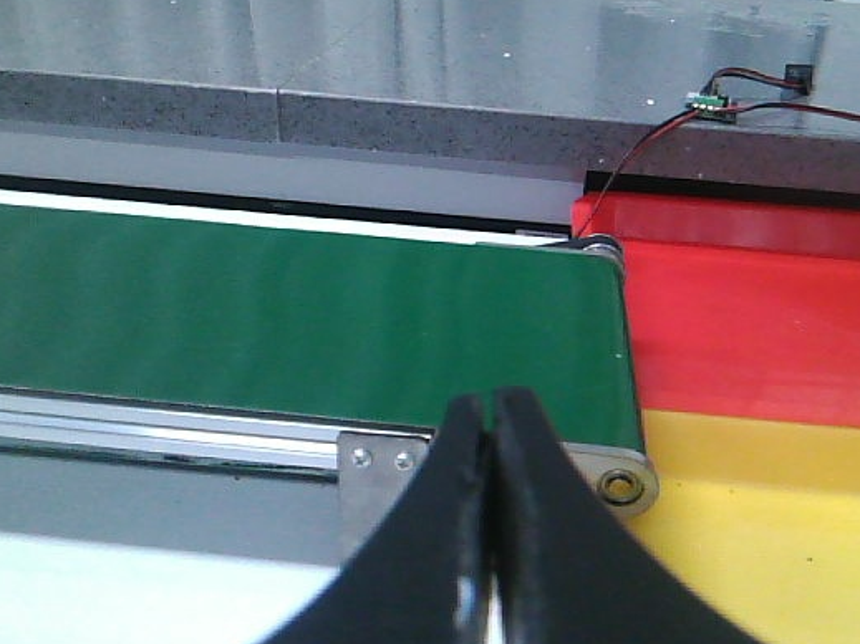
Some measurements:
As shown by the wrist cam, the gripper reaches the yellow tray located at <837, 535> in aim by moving down.
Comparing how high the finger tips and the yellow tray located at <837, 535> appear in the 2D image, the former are higher.
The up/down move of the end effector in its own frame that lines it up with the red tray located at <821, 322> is 15.7 cm down.
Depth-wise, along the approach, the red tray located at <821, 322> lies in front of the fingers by 35.8 cm.
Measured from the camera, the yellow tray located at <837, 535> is 34.9 cm away.
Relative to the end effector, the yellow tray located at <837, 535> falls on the right.
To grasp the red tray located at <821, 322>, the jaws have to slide right.
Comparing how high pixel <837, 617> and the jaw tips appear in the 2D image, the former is lower.
